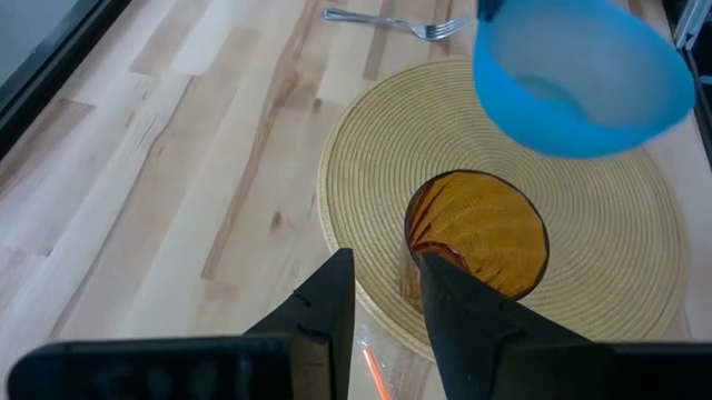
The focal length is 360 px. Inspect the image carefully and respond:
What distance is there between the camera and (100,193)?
1.221 feet

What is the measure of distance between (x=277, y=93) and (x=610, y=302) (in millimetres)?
435

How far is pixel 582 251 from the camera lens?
36.5 cm

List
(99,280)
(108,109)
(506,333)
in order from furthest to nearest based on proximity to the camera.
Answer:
(108,109)
(99,280)
(506,333)

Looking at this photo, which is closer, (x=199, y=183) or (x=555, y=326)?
(x=555, y=326)

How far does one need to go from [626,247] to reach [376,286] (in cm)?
26.4

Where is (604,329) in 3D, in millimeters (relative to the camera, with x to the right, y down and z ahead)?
(227, 117, 329)

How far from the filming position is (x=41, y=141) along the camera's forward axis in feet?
1.294

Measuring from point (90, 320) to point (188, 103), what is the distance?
0.853 feet

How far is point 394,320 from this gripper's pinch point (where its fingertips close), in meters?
0.238

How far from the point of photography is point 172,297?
331mm

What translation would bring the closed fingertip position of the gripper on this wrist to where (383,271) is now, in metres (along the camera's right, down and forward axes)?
(0.014, 0.049, 0.249)

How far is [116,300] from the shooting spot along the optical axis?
32.4 cm

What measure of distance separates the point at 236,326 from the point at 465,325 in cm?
29.8

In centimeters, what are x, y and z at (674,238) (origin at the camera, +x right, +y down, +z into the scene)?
(33.8, 3.8, 38.1)

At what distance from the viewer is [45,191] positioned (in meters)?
0.367

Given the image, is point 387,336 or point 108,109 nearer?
point 387,336

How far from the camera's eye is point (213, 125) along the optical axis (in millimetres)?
428

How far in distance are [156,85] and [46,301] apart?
272 mm

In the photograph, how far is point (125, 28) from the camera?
1.617 ft

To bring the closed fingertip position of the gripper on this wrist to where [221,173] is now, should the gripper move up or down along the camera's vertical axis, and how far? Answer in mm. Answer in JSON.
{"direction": "up", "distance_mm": 51}

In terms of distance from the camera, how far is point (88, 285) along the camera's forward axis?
328mm

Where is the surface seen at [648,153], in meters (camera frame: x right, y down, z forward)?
(0.353, -0.060, 0.435)

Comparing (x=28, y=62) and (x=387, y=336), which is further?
(x=28, y=62)

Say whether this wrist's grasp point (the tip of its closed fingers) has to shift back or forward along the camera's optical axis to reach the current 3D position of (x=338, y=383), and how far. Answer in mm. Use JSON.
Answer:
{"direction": "back", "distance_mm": 38}

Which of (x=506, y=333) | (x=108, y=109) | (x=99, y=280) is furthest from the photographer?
(x=108, y=109)

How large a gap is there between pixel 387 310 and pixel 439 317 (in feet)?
0.849
